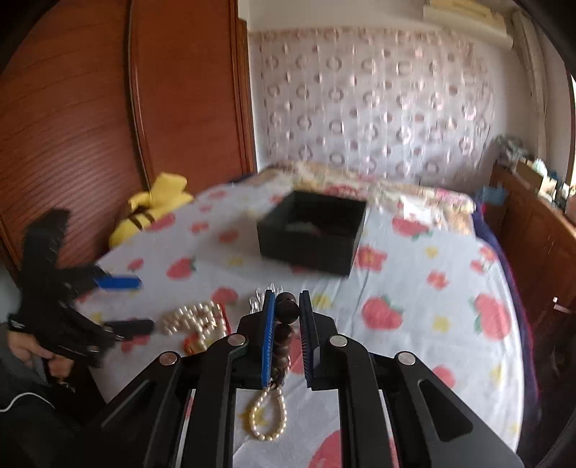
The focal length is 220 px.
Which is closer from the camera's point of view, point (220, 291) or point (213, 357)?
point (213, 357)

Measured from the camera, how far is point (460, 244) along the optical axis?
0.312 meters

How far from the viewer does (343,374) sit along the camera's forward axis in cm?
6.4

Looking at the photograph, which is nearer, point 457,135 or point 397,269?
point 397,269

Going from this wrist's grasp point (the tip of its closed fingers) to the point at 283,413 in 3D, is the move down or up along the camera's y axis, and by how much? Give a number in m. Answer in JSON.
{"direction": "down", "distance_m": 0.105}

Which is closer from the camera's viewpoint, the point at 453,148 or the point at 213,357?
the point at 213,357

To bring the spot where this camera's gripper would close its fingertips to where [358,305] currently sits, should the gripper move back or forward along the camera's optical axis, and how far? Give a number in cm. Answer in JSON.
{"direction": "forward", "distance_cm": 10.8}

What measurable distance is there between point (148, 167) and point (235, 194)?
0.570 meters

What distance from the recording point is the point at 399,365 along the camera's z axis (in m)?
0.060

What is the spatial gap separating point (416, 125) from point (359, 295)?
1969 millimetres

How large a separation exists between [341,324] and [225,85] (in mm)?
1355

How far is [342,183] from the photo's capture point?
1270mm

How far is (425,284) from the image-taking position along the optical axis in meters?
0.251

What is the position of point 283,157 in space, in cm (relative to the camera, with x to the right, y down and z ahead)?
(-3.6, -91.8, 226.6)

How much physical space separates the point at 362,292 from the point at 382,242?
0.388 feet

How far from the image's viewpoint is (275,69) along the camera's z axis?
5.635 ft

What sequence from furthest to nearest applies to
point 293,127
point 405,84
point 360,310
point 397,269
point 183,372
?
point 293,127
point 405,84
point 397,269
point 360,310
point 183,372

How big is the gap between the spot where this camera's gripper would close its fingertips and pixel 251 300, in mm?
133

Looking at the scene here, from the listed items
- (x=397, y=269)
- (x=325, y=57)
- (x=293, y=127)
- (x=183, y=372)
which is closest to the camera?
(x=183, y=372)

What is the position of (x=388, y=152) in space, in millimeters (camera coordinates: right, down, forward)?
(938, -833, 1780)

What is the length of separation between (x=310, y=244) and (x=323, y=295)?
0.206 feet

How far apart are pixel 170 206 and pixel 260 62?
200.6 cm

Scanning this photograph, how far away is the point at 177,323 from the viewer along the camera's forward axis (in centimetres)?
21.6

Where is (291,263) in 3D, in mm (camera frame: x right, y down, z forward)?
(6, 28, 301)

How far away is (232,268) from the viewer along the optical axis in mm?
300

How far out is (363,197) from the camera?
3.621 feet

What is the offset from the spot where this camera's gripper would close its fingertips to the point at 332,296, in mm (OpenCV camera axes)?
(51, 27, 122)
